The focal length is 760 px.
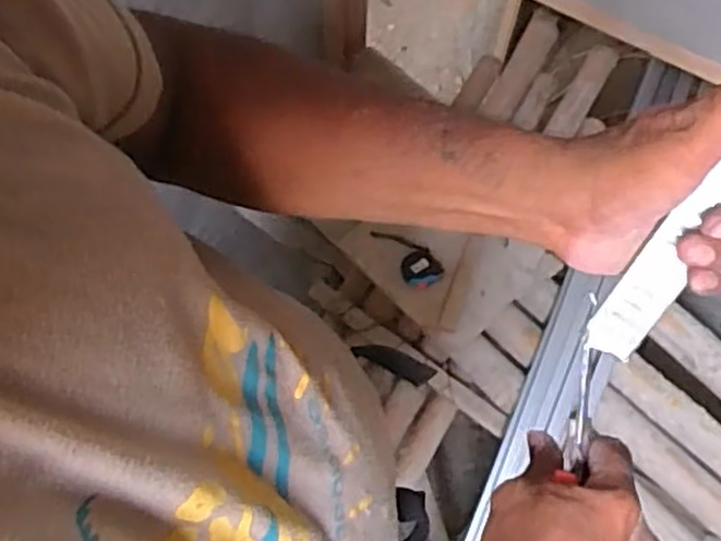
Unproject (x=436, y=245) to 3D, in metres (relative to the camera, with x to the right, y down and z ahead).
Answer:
(0.153, -0.049, 1.527)

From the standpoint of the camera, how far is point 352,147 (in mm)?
411

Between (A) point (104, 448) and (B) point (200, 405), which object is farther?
(B) point (200, 405)

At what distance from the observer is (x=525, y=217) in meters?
0.401

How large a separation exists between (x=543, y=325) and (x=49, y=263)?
1376 mm

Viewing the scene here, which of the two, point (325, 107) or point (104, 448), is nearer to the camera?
point (104, 448)

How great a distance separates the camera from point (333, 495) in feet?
1.306

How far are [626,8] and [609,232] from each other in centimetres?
95.8

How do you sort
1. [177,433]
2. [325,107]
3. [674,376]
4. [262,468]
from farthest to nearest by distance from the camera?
[674,376] > [325,107] > [262,468] > [177,433]

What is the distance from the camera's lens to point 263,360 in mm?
368

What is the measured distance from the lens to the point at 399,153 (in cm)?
40.5

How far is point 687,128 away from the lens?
1.157ft

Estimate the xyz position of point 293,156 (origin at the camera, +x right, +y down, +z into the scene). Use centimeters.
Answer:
(-3.7, -6.3, 42.3)

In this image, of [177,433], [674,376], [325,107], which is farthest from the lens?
[674,376]

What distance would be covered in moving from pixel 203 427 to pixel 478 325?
122.8 centimetres

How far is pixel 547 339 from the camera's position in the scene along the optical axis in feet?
4.943

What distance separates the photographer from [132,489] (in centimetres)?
27.0

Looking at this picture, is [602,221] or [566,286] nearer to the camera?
[602,221]

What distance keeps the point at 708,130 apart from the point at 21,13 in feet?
0.955

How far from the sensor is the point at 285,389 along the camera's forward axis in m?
0.386

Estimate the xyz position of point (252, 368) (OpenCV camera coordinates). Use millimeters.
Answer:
(-51, 46, 359)

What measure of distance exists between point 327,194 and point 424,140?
2.56 inches

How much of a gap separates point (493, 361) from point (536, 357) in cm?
8.8
